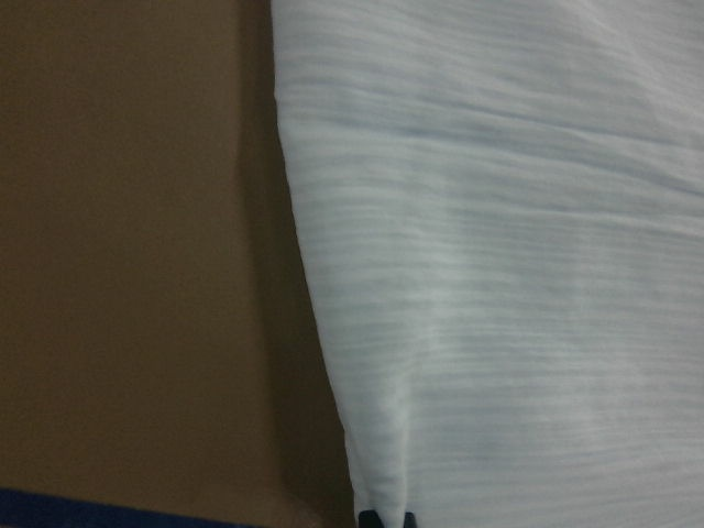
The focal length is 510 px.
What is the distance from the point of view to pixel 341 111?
0.144 metres

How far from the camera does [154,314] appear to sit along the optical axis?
5.50 inches

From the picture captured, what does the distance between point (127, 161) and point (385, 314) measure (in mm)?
82

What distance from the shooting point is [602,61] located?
0.170m

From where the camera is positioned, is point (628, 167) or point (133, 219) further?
point (628, 167)

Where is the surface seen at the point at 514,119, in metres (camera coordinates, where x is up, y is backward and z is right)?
(0.046, -0.161, 0.051)

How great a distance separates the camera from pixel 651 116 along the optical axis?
17.6 cm

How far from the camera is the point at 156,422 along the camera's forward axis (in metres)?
0.140

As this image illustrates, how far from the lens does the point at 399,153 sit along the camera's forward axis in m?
0.150

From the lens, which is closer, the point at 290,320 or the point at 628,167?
the point at 290,320

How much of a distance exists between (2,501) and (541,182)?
7.00 inches

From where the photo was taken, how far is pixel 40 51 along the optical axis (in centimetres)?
13.1

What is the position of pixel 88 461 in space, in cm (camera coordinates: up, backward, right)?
(-5.2, -13.6, -7.0)

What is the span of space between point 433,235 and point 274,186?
0.163 feet

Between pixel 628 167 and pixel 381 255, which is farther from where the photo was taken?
pixel 628 167

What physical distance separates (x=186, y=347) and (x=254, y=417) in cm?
2.8

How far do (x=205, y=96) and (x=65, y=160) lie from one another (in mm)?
40

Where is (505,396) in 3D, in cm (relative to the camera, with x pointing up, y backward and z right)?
(-4.1, -16.2, 4.8)

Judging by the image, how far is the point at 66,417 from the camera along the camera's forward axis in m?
0.134

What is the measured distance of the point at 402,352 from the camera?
14.8cm
